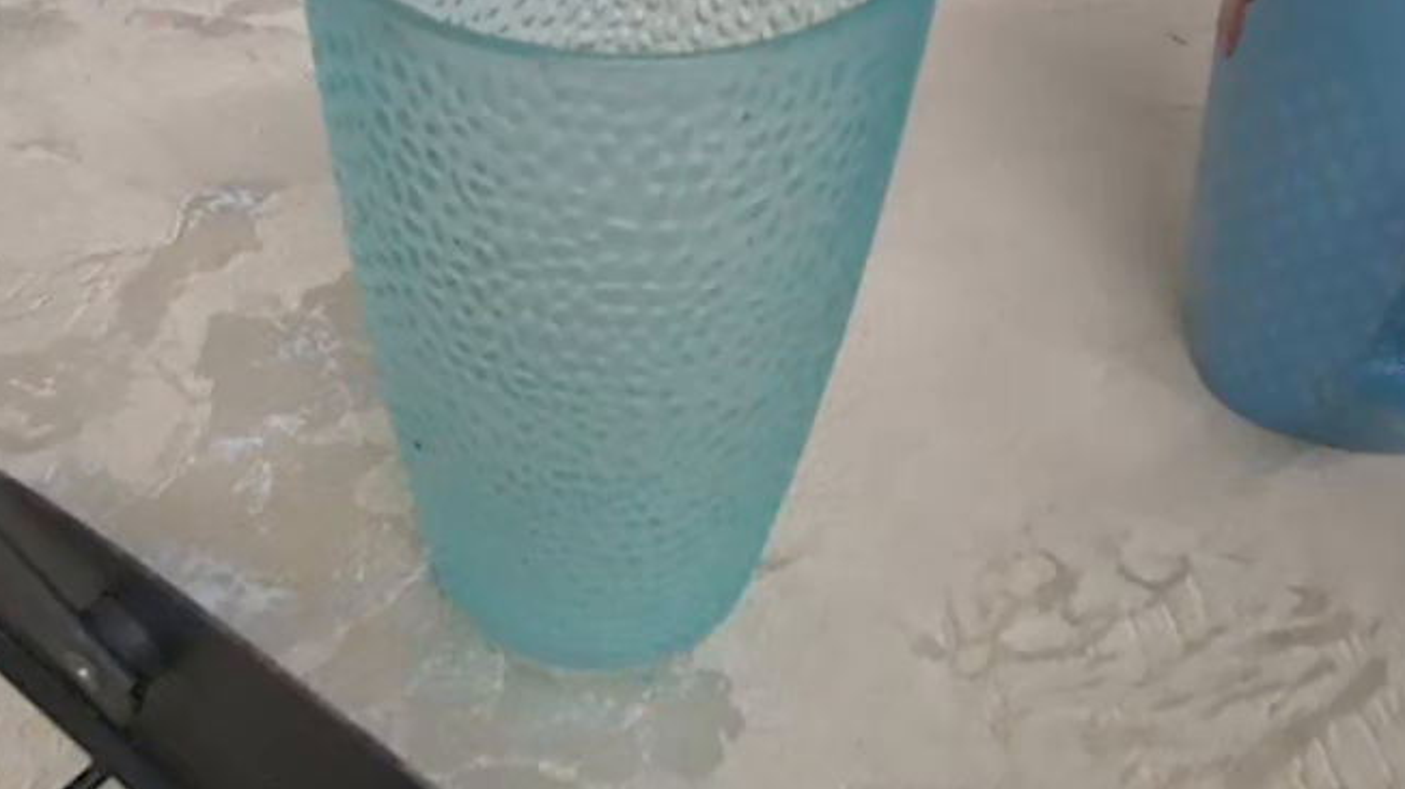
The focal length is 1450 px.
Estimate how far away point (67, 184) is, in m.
0.30
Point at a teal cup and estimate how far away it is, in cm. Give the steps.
Location: (563, 302)
Edge pixels: (326, 125), (865, 260)
Apparent size = sqrt((865 - 326)^2 + (260 - 125)^2) = 556 px
Physical size: about 6.7 cm
Depth = focal length * physical size / apparent size = 1450 * 6.7 / 556 = 17.5 cm
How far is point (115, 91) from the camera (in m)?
0.32
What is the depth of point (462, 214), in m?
0.17
